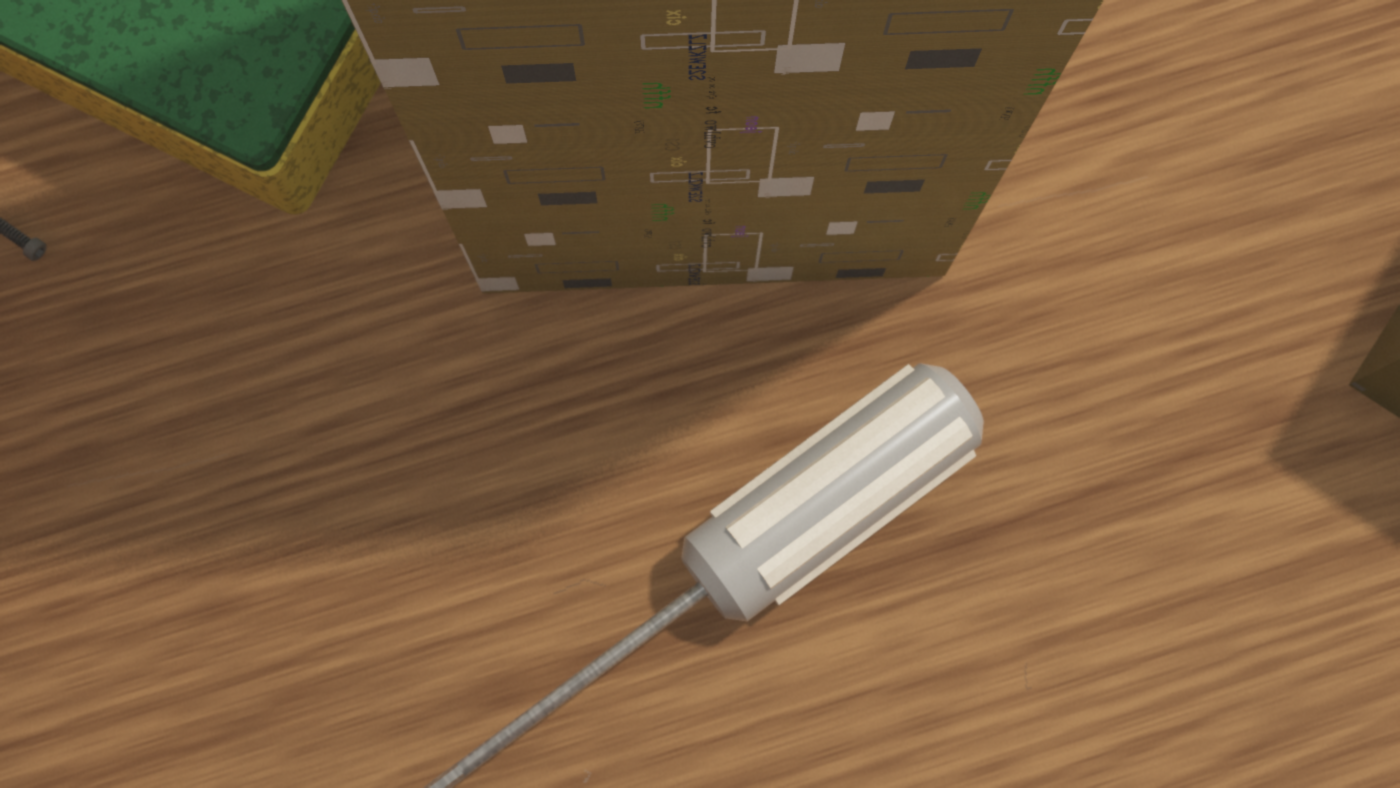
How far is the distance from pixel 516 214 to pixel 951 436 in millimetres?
95

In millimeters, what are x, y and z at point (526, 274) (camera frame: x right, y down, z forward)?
(-35, -24, 336)

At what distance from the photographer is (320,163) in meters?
0.346

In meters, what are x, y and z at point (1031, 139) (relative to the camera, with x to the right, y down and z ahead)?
(0.072, -0.055, 0.358)

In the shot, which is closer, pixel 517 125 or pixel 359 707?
pixel 517 125

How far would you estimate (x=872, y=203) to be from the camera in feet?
0.981

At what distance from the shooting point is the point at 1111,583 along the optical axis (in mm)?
340

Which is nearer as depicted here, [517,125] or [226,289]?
[517,125]

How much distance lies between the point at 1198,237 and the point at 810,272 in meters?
0.084

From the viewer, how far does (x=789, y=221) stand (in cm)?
30.8

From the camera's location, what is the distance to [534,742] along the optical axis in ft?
1.091

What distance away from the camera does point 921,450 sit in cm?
32.3

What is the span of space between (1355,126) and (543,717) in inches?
8.41

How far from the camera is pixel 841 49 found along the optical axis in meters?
0.229

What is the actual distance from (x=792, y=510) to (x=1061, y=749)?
0.074m

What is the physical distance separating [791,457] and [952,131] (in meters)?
0.088

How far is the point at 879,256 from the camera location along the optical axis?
0.334m

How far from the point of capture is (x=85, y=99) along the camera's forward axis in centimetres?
34.0

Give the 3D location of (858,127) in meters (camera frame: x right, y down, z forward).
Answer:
(0.025, -0.042, 0.260)

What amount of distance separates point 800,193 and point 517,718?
0.379ft
